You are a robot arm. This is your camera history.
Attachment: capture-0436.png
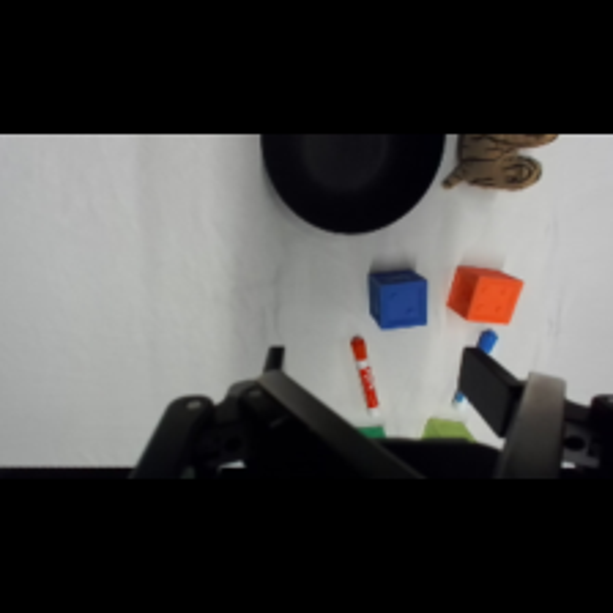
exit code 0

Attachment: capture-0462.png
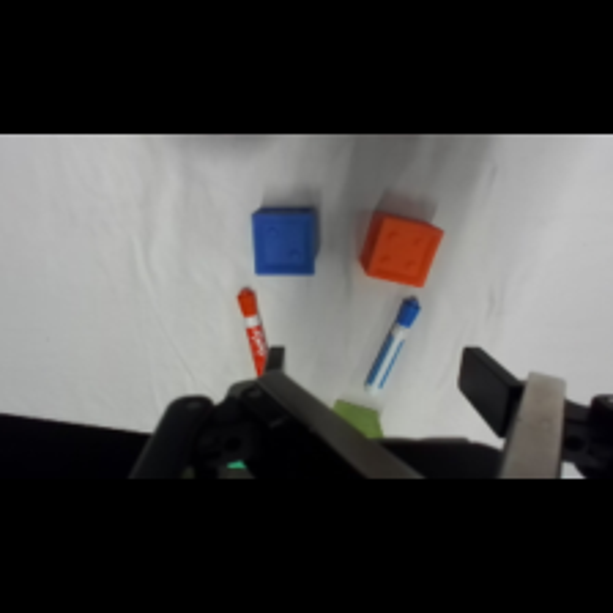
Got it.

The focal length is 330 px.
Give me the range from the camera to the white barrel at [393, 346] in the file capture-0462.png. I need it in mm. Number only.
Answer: 375
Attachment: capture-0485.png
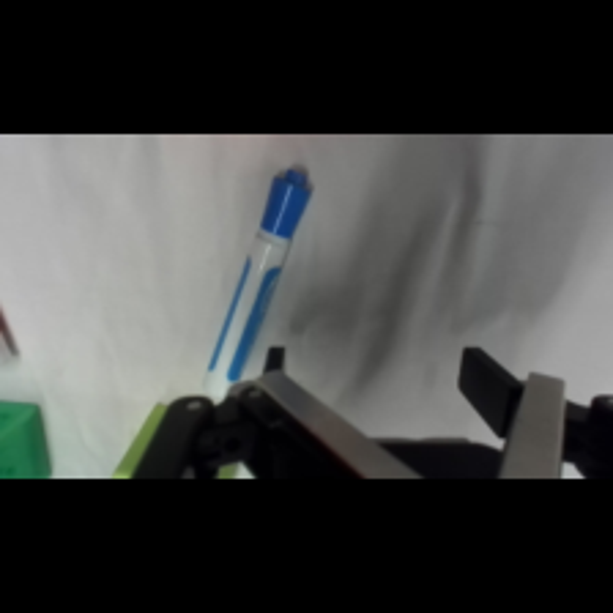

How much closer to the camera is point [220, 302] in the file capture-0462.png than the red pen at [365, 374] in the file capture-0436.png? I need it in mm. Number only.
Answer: 85
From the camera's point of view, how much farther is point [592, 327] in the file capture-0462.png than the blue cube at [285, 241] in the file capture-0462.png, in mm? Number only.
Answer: 90
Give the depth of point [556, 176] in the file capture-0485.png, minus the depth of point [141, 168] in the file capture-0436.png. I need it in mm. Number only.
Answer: -198
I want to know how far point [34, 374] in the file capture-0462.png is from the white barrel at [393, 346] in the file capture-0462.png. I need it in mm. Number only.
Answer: 433
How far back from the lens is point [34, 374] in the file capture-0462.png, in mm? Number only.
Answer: 405
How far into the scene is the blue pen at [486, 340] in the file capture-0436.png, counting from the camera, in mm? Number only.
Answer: 450
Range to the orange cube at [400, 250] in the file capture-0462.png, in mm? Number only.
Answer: 287
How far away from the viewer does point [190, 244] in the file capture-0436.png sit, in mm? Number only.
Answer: 390
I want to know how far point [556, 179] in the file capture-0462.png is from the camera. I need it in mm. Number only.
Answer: 317
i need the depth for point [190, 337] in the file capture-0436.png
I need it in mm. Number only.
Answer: 432
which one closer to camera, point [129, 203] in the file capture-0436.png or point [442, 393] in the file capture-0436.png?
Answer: point [129, 203] in the file capture-0436.png
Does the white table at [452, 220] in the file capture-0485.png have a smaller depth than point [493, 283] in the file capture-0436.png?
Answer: Yes.
